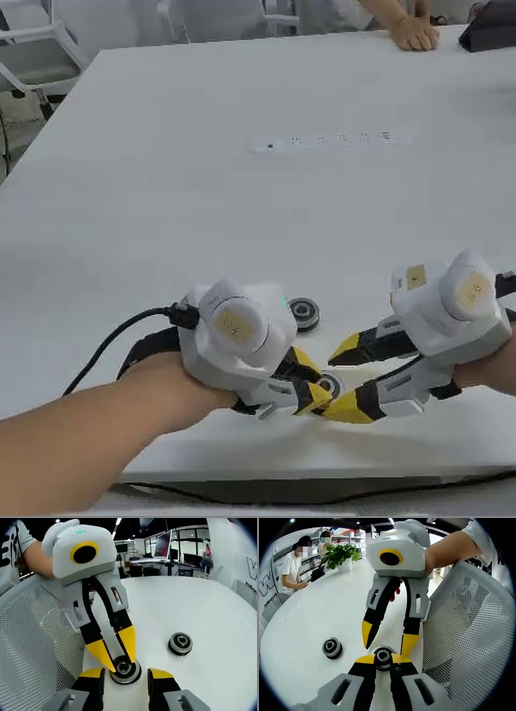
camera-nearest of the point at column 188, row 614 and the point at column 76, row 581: point at column 76, row 581
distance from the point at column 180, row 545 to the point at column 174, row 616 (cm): 380.2
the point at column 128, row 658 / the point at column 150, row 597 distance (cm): 23.1
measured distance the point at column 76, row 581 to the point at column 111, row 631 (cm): 12.4
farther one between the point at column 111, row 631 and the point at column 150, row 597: point at column 150, row 597
